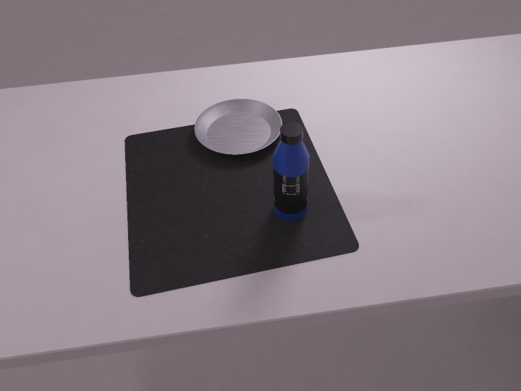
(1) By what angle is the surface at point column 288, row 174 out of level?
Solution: 90°
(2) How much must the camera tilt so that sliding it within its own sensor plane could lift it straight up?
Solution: 47°
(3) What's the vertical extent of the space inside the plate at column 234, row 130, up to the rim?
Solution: 0.016 m
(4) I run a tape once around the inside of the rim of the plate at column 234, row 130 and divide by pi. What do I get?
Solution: 0.152 m
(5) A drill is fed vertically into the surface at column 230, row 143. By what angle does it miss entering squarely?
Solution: 0°
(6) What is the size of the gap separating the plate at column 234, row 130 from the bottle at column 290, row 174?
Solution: 0.097 m
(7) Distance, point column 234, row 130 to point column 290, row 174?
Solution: 0.246 m
